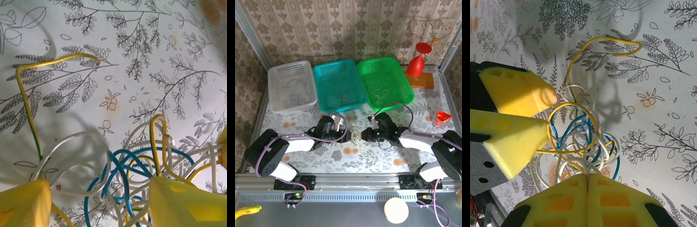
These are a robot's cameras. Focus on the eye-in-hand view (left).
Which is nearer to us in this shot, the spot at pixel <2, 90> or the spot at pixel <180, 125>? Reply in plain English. Should be the spot at pixel <2, 90>.
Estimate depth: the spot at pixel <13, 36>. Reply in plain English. 11.8 cm or so.
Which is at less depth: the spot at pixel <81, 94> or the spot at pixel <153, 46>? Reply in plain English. It's the spot at pixel <81, 94>.
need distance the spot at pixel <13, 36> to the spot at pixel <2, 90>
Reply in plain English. 3.0 cm or so.
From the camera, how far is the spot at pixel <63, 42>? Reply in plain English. The depth is 13.8 cm.
